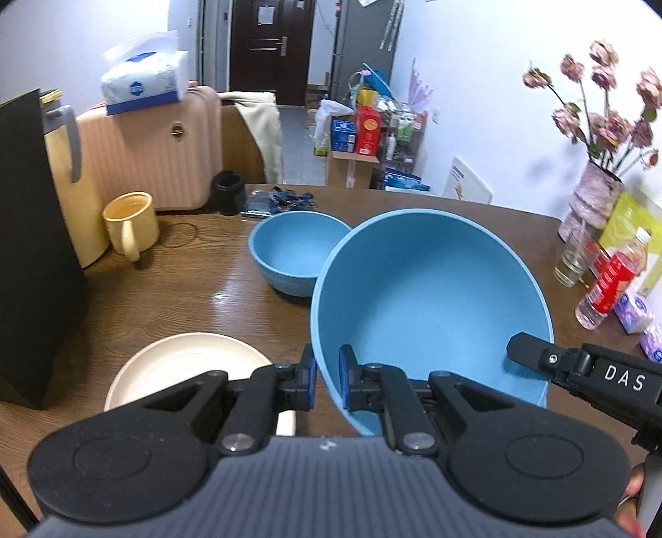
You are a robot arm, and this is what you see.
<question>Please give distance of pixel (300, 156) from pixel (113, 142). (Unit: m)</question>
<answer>About 2.6 metres.</answer>
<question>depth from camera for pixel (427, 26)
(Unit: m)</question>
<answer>1.7 metres or so.</answer>
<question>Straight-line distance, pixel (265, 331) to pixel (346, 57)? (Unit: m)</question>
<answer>I'd say 3.0 metres.</answer>
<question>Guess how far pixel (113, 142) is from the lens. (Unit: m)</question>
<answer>Estimated at 0.4 metres.</answer>
